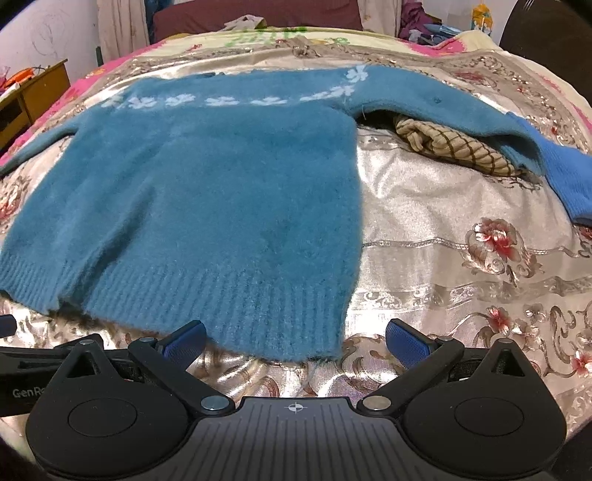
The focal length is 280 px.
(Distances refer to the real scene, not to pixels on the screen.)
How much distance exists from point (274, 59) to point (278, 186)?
551 mm

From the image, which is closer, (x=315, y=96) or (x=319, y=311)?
(x=319, y=311)

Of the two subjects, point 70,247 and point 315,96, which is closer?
point 70,247

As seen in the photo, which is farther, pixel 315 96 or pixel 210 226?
pixel 315 96

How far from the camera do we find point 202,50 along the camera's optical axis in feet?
2.40

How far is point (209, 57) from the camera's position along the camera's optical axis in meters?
0.65

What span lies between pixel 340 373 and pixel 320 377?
1.2 centimetres

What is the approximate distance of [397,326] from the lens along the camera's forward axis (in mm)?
115

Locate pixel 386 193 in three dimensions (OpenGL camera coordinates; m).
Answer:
(0.085, 0.061, -0.255)

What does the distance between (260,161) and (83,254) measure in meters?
0.20

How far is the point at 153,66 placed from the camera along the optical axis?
25.19 inches

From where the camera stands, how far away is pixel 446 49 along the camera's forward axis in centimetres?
81.7

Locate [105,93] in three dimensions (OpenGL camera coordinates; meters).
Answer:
(-0.445, 0.374, -0.433)

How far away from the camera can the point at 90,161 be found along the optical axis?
27.6 cm

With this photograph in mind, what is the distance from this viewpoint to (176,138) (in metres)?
0.30

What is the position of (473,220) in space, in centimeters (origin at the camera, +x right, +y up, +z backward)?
(17.0, 3.4, -22.7)

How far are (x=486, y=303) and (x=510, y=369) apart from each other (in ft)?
0.41

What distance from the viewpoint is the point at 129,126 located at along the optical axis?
0.32 metres

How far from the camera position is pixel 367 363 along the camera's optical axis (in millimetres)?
150

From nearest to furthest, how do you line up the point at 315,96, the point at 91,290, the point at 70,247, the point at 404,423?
the point at 404,423 → the point at 91,290 → the point at 70,247 → the point at 315,96

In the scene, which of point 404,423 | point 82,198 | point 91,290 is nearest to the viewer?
point 404,423

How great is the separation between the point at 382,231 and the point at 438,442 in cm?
19.8

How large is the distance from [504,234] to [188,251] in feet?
0.94
